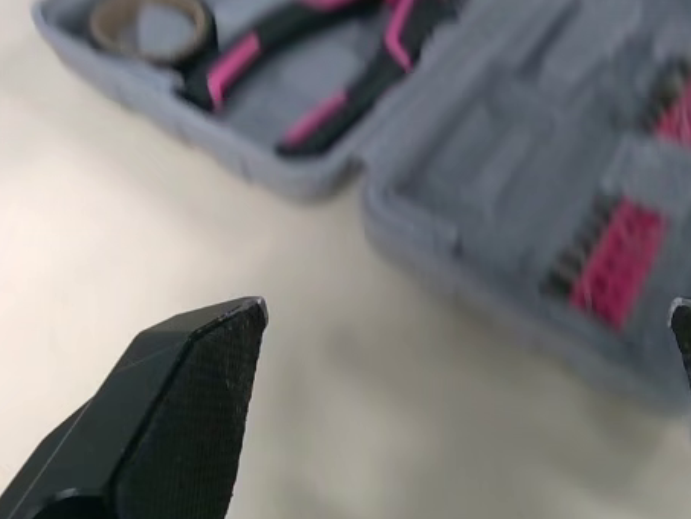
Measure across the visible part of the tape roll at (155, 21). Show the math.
Real span ≈ 4.4 cm
Opposite edges: (95, 5), (216, 38)
Apparent span = sqrt((216 - 95)^2 + (38 - 5)^2) = 125 px
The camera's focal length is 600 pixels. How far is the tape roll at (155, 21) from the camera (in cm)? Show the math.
Depth = focal length * real span / apparent span = 600 * 4.4 / 125 = 21.1 cm
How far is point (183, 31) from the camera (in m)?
0.210
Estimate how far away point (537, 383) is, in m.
0.168
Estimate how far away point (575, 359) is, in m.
0.162
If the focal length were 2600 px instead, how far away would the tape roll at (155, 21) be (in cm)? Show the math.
Depth = focal length * real span / apparent span = 2600 * 4.4 / 125 = 91.5 cm
